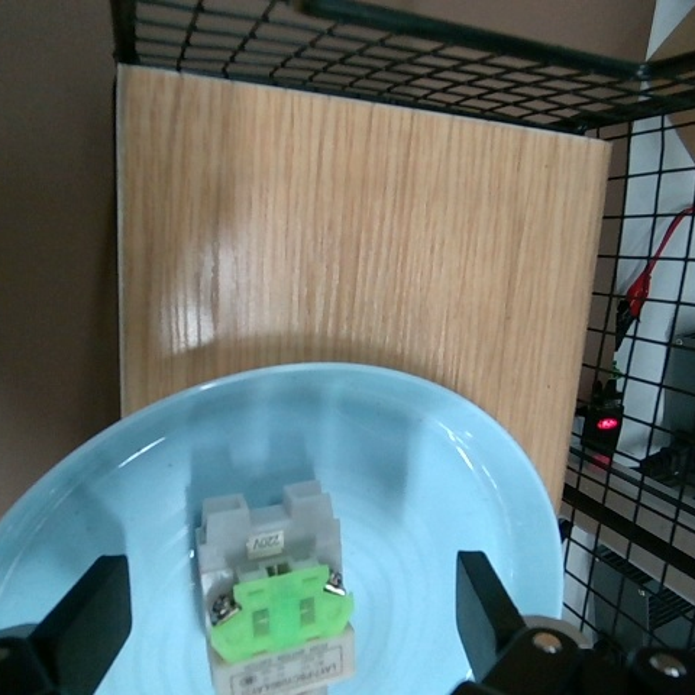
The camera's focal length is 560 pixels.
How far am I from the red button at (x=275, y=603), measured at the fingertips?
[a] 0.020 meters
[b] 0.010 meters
a

